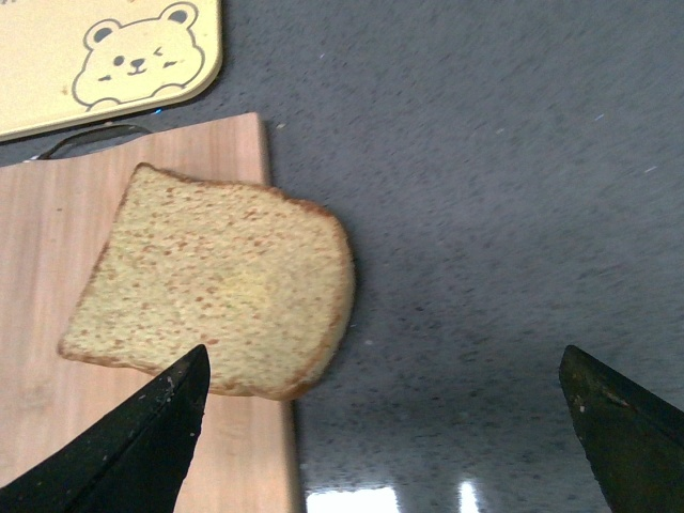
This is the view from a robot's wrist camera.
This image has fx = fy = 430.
### Give the depth of the point at (399,91) relative to the camera. Use centimeters.
Close to 27.5 centimetres.

### How far into the scene is the point at (325,74), counting from the camera? Use centimeters.
Approximately 29.0 centimetres.

### Range to the point at (215,119)? Use centimeters.
Depth: 29.2 centimetres.

### ok so the point at (202,161) and the point at (603,263), which one is further away from the camera in this shot
The point at (202,161) is further.

### If you stretched a string from the point at (603,263) straight to the point at (564,387), how long would it be? Use centimeters.
Straight line: 14.7 centimetres.

### How far apart are the point at (399,91) and the point at (215,119) in real space, point to point? Use centimeters.
Straight line: 12.6 centimetres.

